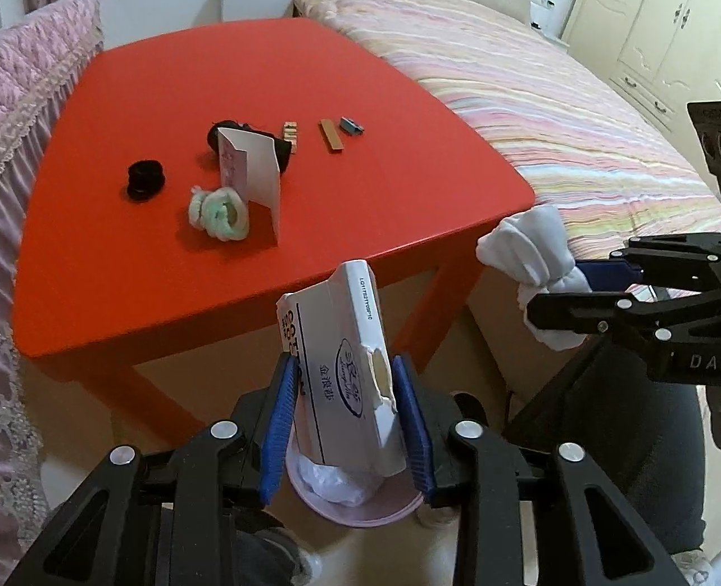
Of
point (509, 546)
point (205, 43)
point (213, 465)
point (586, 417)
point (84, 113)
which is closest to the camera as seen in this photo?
point (509, 546)

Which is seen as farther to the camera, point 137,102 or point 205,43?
point 205,43

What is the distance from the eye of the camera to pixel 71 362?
0.175 meters

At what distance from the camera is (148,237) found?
0.224 meters

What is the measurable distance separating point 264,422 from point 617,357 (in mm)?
346

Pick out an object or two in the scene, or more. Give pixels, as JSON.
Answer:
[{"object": "pink bin", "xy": [369, 510]}]

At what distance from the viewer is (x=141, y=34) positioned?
121.9 centimetres

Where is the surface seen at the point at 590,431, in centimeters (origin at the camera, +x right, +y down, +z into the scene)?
(23.6, 14.3, 27.6)

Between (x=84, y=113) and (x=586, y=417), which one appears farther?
(x=84, y=113)

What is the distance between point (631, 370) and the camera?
0.252 metres

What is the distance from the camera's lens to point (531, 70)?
0.949m

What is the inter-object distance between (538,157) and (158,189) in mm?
576

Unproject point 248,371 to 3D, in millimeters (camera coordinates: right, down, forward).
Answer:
(-221, 158, 652)

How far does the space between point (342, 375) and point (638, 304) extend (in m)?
0.125

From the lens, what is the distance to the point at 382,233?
26.5cm

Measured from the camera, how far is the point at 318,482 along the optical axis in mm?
518

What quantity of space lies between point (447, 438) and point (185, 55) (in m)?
0.652

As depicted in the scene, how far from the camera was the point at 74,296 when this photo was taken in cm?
18.5
